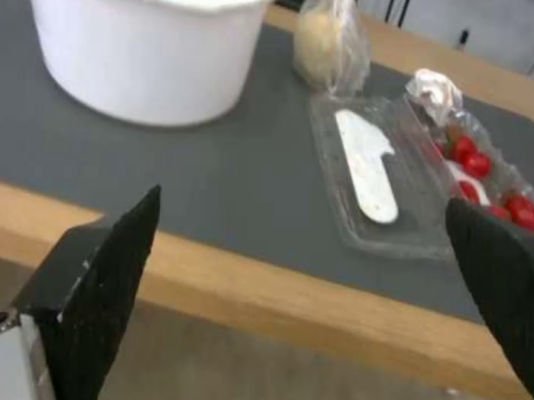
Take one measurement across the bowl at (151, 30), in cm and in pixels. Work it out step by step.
True size ≈ 17.2 cm
Endpoints: (36, 30), (260, 30)
Apparent size = 260 − 36 = 224 px
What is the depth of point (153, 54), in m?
0.26
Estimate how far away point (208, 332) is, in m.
1.12
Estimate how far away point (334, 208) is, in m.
0.31
